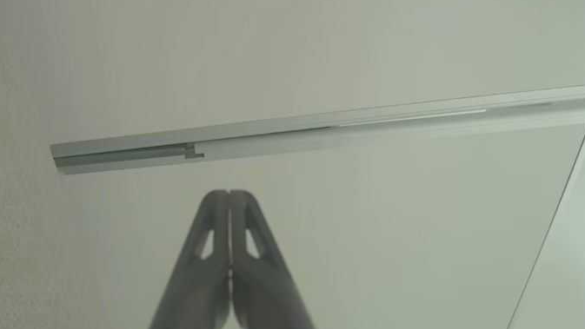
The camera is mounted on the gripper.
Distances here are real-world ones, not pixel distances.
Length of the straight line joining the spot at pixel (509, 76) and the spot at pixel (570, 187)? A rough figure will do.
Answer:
0.35m
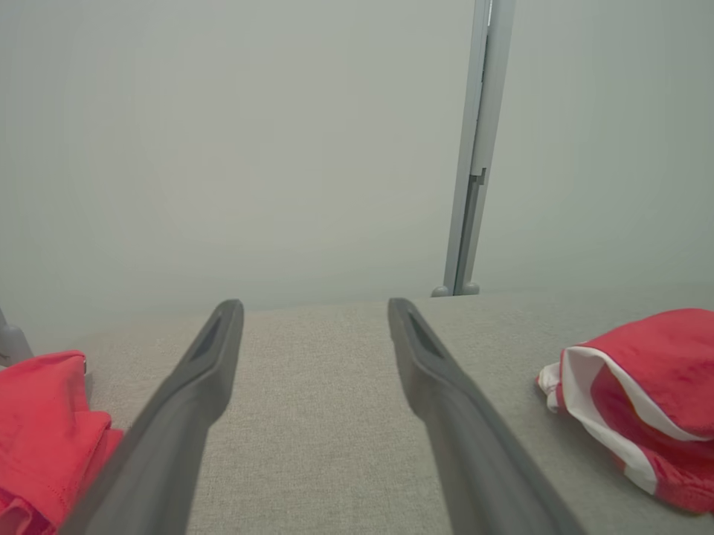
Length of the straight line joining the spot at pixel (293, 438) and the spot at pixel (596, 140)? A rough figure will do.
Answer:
0.85m
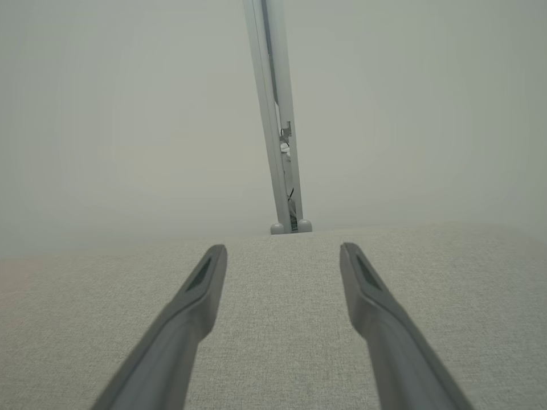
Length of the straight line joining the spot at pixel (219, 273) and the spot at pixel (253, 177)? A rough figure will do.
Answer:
0.64m
